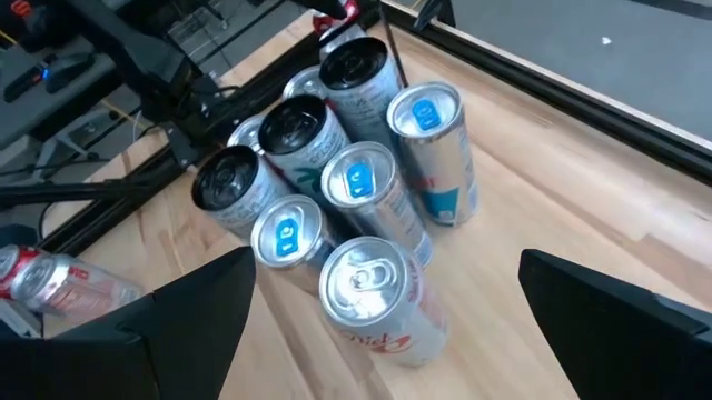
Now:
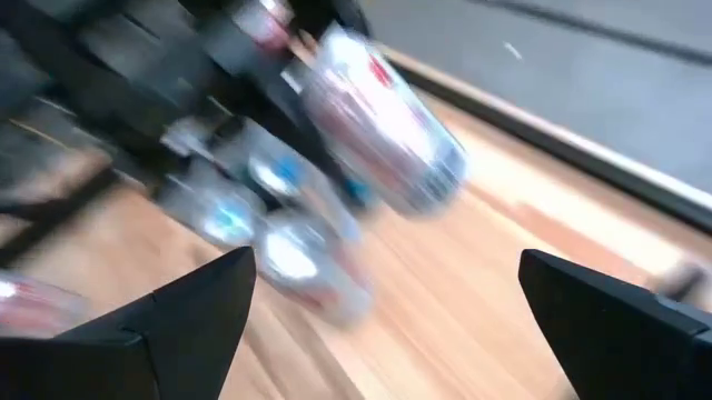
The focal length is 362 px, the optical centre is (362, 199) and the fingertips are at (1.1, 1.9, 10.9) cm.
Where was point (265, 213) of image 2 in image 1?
[335, 237]
